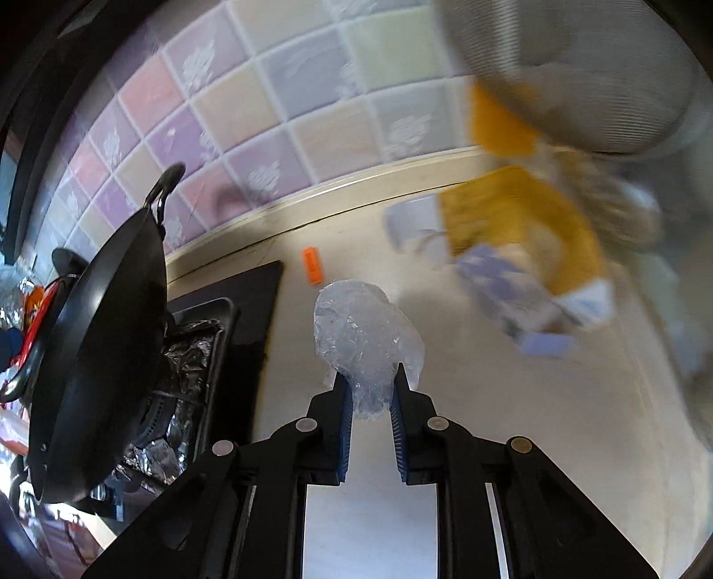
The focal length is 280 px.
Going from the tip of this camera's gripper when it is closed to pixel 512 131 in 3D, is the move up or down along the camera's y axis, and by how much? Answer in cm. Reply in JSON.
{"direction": "up", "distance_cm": 16.7}

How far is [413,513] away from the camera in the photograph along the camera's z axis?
0.147m

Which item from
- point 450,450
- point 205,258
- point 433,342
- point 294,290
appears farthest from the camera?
point 205,258

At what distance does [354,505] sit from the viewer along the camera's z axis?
16.2 centimetres

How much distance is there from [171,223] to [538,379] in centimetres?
56.2

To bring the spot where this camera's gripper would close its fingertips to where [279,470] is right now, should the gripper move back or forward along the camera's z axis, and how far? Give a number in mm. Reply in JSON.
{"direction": "back", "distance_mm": 72}

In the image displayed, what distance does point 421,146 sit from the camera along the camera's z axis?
1.028 ft

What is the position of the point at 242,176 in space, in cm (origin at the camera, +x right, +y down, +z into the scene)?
(-17.6, -18.4, 34.1)

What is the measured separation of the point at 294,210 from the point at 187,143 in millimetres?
200

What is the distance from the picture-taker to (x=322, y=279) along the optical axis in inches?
12.44

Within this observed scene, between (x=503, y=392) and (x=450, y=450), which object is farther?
(x=503, y=392)

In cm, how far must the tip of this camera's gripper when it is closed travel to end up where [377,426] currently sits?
8.8

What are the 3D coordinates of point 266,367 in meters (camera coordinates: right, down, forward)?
(-0.099, 0.065, 0.265)

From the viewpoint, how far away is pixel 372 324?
0.116 meters

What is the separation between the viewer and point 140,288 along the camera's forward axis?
17.7 cm

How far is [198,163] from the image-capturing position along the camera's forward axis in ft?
1.027

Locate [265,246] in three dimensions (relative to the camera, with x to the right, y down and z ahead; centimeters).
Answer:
(-15.4, -9.1, 40.9)

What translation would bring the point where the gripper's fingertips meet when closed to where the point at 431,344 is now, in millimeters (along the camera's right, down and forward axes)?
(55, -3, 95)

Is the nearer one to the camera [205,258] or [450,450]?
[450,450]

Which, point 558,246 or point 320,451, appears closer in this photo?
point 320,451

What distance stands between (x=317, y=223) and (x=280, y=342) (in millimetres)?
198

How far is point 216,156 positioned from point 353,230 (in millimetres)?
230

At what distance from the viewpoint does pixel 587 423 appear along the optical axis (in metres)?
0.139

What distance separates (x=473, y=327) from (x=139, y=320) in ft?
0.943

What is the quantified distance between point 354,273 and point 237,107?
269 mm

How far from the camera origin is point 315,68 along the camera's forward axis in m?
0.231

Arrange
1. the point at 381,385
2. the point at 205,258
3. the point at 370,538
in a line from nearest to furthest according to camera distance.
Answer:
the point at 381,385
the point at 370,538
the point at 205,258
